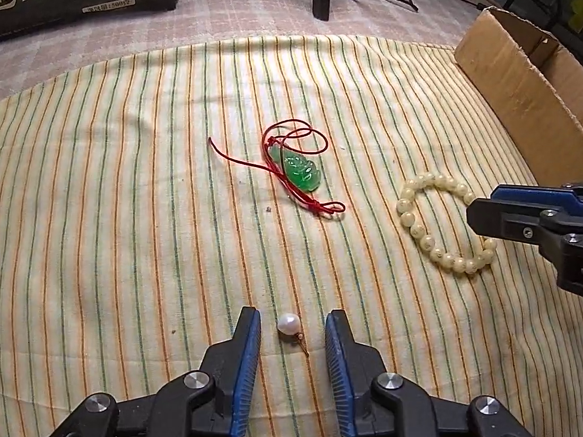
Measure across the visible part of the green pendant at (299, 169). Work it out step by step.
Physical size ≈ 3.1 cm
Edges: (275, 144), (317, 187)
Size in pixels = √((317 − 275)² + (187 − 144)²) = 60 px
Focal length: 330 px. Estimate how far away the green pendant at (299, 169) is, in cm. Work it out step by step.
Depth = focal length × physical size / size in pixels = 330 × 3.1 / 60 = 17.1 cm
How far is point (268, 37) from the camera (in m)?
0.194
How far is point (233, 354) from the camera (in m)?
0.094
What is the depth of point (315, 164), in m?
0.161
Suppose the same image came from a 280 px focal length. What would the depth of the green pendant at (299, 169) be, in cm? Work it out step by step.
Depth = focal length × physical size / size in pixels = 280 × 3.1 / 60 = 14.5 cm
